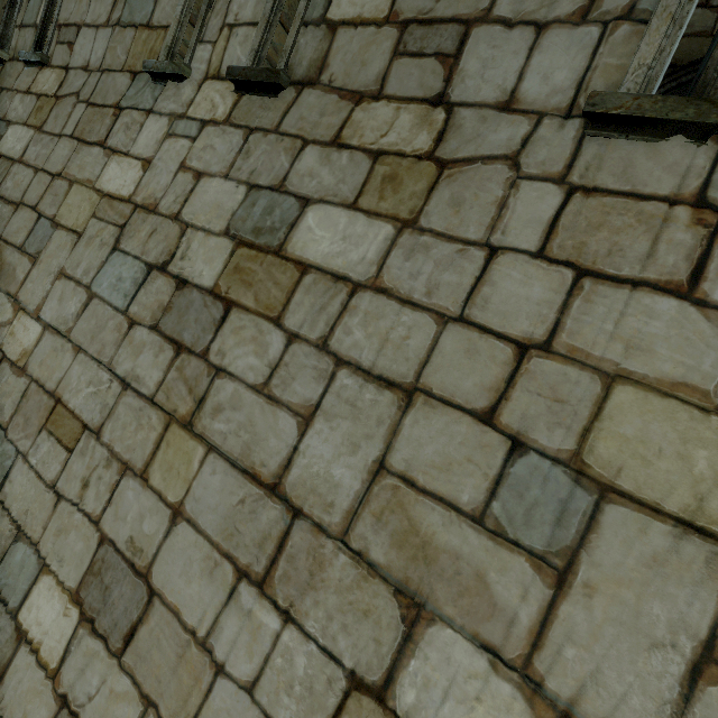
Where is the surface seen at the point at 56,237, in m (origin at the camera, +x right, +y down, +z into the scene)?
(-2.35, -0.95, 2.79)

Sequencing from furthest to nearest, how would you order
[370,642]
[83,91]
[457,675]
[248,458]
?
1. [83,91]
2. [248,458]
3. [370,642]
4. [457,675]

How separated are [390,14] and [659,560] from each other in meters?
2.78

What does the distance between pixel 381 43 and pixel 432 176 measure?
934 mm

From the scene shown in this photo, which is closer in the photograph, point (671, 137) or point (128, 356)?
point (671, 137)

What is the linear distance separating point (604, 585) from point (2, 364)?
3.78m

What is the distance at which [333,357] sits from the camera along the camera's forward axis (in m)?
1.70

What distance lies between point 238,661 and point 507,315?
5.99ft

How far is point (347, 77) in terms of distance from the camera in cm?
208

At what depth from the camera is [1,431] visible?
2461 millimetres

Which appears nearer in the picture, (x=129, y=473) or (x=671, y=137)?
(x=671, y=137)

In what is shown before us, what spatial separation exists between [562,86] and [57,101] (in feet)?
14.0

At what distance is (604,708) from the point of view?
1.08 metres

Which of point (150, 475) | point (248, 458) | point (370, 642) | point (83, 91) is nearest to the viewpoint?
point (370, 642)

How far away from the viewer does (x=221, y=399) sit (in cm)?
186

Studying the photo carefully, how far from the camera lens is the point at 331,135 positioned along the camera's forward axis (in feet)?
6.63

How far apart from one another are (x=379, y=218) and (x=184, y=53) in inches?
98.4

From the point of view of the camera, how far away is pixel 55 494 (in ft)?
6.98

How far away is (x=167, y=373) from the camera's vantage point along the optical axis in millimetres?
2047

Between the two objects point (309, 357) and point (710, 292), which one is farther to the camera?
point (309, 357)

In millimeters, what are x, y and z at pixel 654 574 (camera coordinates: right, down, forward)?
(922, 673, 1119)

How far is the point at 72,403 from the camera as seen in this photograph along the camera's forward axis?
2266 mm

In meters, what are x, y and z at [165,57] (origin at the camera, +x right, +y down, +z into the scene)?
(-1.50, -2.34, 2.79)
